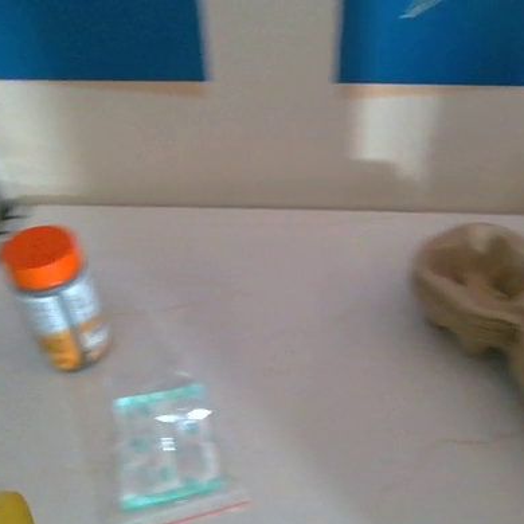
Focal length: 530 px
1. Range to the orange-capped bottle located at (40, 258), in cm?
36.0 centimetres, roughly.
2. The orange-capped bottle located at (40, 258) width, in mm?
I'd say 49 millimetres.
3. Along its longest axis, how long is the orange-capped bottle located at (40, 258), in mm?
I'd put the orange-capped bottle located at (40, 258) at 115 millimetres.
